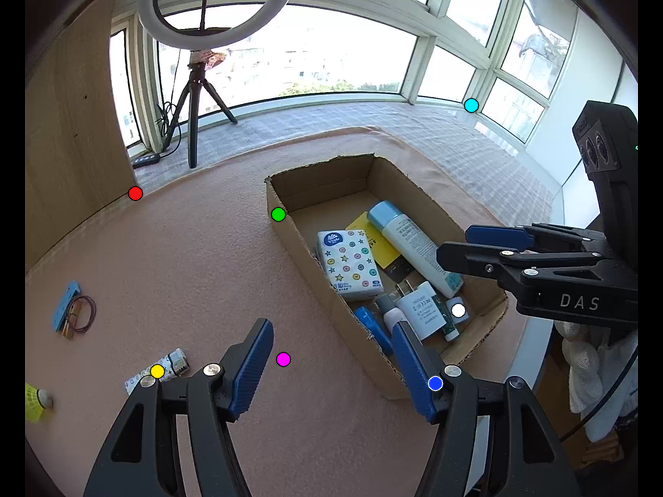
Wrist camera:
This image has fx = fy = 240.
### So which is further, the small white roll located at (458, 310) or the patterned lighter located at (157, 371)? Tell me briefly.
the small white roll

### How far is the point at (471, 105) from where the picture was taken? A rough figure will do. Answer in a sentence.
Its depth is about 1067 mm.

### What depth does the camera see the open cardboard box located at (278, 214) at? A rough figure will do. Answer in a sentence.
The depth is 236 mm.

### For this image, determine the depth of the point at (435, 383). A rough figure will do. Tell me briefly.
Looks like 68 mm.

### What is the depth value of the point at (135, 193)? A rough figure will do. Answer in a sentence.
It's 289 mm away.

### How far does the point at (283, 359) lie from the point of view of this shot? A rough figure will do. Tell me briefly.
Maybe 201 mm.

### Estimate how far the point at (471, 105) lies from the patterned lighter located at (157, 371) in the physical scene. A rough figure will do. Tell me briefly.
About 1766 mm, straight-line.

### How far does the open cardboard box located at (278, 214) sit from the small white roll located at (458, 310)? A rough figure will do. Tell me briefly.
roughly 224 mm

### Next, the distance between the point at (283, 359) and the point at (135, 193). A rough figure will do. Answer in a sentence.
It's about 372 mm.

